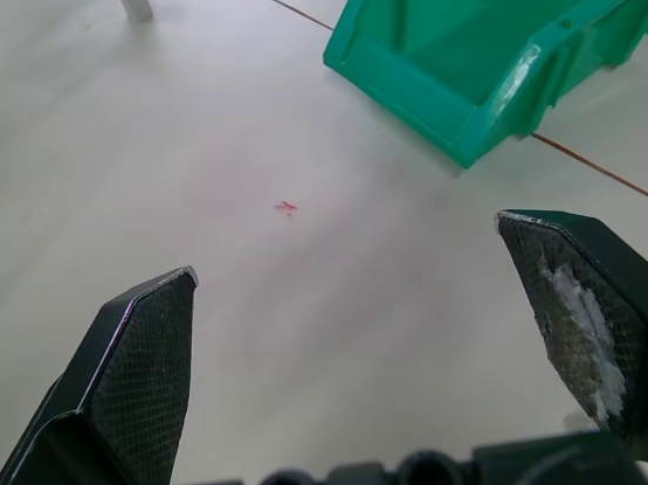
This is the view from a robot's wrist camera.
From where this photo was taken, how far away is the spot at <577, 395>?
Somewhere near 7.8 cm.
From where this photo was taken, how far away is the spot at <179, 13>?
Somewhere near 35.8 cm.
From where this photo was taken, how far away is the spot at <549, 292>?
Somewhere near 8.3 cm.
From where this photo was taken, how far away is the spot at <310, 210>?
Somewhere near 25.1 cm.
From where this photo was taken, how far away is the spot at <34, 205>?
Somewhere near 26.6 cm.
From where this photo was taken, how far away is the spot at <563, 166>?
Somewhere near 25.1 cm.
